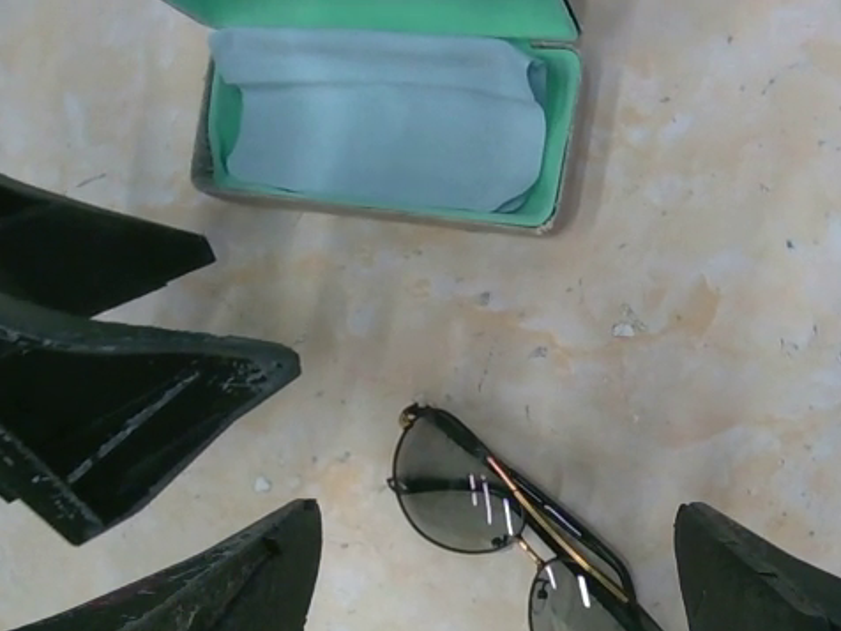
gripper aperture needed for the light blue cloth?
Approximately 6.2 centimetres
